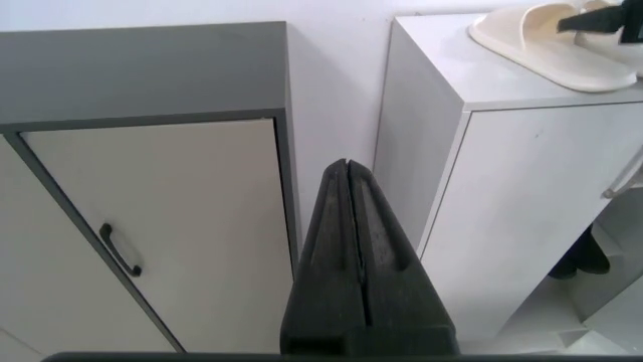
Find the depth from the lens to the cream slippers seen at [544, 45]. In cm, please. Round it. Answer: approximately 44 cm
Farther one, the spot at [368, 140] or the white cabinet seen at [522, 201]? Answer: the spot at [368, 140]
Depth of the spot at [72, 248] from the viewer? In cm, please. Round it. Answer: approximately 47 cm
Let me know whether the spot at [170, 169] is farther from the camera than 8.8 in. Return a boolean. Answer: true
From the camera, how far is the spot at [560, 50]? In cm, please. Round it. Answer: approximately 43 cm
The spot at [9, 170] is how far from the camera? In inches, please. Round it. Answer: approximately 15 in
